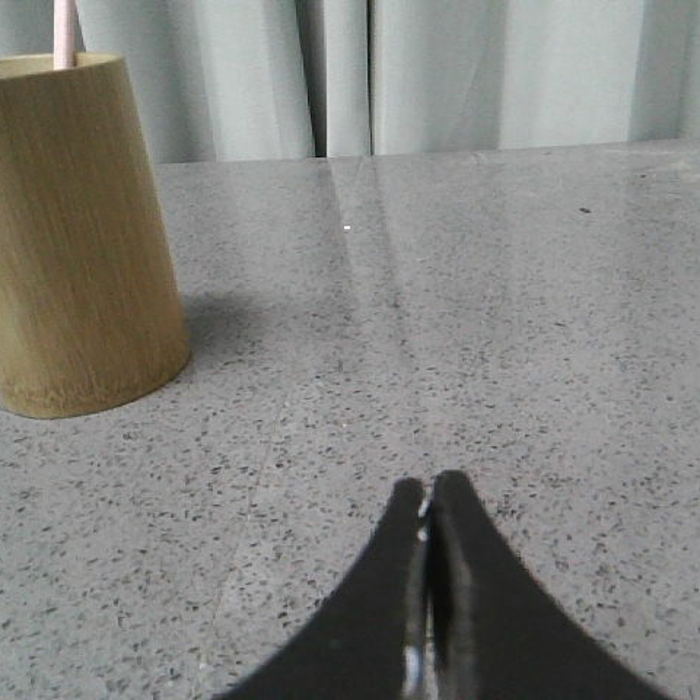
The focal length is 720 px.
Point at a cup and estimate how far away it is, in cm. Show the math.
Position in the image: (76, 324)
Edges: (22, 55), (93, 410)
Size in pixels = sqrt((93 - 22)^2 + (410 - 55)^2) = 362 px
True size: about 14.8 cm
Distance from the camera = focal length * true size / size in pixels = 720 * 14.8 / 362 = 29.4 cm
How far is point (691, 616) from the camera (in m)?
0.189
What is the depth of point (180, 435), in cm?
27.2
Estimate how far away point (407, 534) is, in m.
0.091
